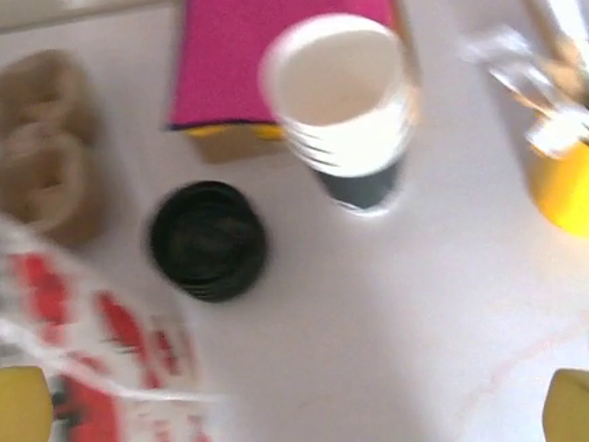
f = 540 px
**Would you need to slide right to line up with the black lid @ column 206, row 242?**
nope

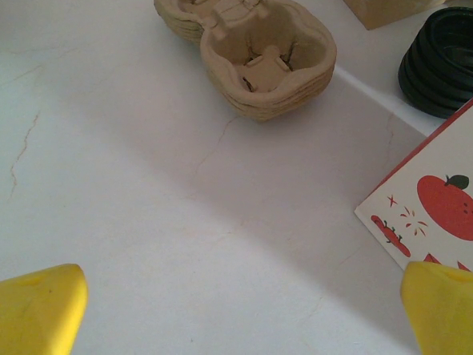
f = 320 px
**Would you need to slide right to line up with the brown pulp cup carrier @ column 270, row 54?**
yep

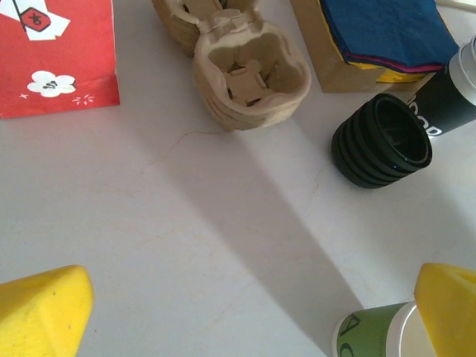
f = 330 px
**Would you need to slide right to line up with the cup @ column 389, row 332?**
yep

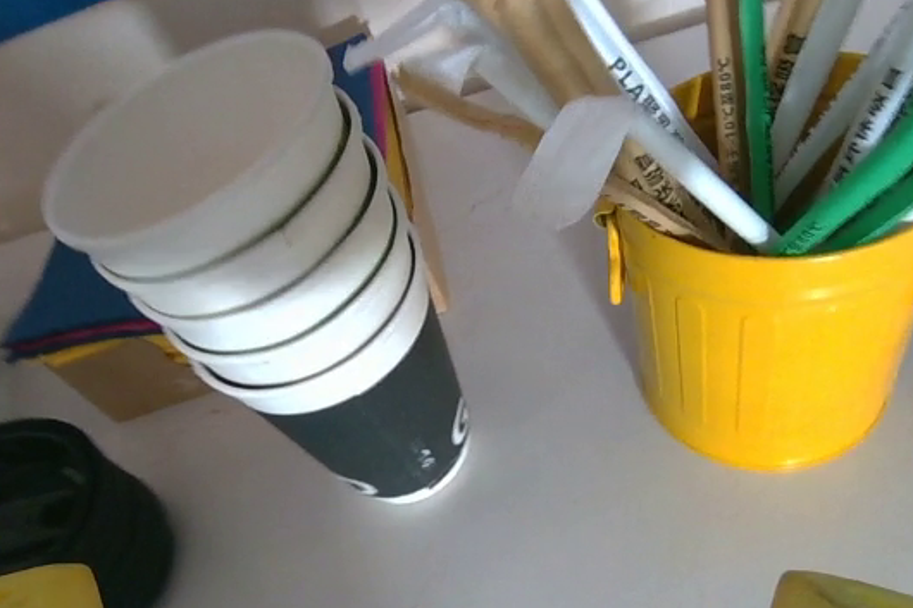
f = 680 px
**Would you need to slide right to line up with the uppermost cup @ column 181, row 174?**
nope

